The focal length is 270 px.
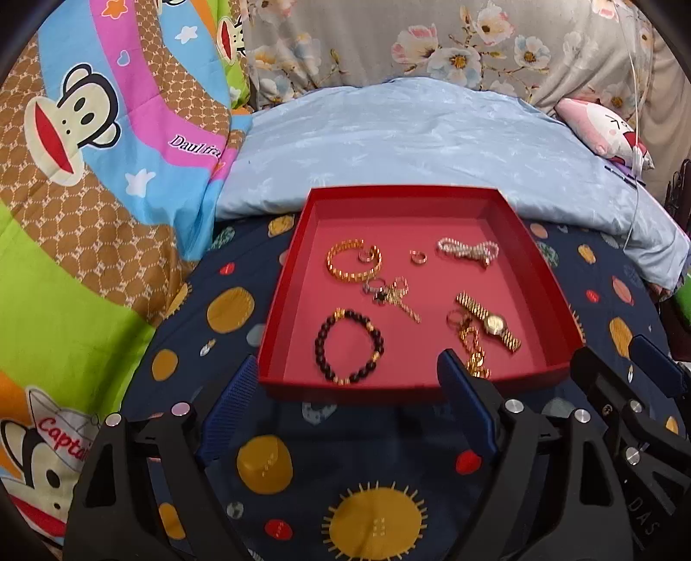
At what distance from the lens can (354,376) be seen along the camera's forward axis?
194mm

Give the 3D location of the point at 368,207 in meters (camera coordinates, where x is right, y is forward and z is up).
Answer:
(0.029, 0.325, 0.092)

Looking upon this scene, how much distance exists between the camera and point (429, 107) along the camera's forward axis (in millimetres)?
634

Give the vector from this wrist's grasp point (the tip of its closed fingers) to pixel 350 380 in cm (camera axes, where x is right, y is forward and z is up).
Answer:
(0.4, 6.3, -4.2)

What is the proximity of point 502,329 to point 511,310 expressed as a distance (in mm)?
34

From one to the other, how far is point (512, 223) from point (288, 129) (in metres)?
0.535

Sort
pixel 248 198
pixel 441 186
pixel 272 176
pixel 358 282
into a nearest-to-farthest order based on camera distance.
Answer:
pixel 358 282 → pixel 441 186 → pixel 248 198 → pixel 272 176

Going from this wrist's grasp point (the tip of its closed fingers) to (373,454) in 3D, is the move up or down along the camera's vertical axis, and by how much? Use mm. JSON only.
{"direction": "down", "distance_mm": 87}

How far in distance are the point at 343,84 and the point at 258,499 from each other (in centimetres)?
117.4

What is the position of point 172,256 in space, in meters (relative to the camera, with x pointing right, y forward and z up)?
(-0.218, 0.282, 0.030)

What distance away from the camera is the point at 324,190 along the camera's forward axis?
1.027 ft

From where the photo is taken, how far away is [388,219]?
331 millimetres

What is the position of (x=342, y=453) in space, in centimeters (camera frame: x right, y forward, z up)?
(-0.2, 15.8, -12.2)

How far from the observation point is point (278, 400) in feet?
0.610

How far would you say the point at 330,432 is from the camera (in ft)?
0.558

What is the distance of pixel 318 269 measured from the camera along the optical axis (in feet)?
0.927

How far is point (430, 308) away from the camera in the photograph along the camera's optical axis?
0.236 meters

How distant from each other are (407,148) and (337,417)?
0.424 meters

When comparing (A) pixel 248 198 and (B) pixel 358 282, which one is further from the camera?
(A) pixel 248 198

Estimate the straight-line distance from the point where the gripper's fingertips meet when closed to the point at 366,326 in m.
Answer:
0.097

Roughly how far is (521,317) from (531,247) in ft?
0.236

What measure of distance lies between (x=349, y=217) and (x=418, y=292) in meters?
0.143

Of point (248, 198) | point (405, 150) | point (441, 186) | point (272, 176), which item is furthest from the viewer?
point (405, 150)

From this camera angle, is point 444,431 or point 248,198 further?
point 248,198

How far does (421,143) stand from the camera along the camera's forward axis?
1.412ft

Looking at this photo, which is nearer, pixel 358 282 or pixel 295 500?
pixel 295 500

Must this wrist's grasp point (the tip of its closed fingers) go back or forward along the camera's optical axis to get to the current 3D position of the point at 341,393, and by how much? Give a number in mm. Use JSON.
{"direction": "forward", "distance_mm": 25}
